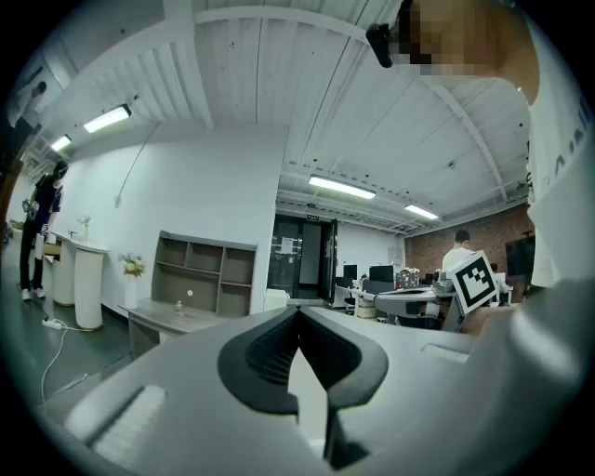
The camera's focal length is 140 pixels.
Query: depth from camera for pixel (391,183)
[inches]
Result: 93.1in from the camera.
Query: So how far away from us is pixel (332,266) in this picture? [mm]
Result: Estimated at 3420mm.
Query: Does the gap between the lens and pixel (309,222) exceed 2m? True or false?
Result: true
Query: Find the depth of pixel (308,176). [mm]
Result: Close to 2266mm.
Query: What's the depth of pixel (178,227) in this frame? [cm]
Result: Estimated at 104.7cm.
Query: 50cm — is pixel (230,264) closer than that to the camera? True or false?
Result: false
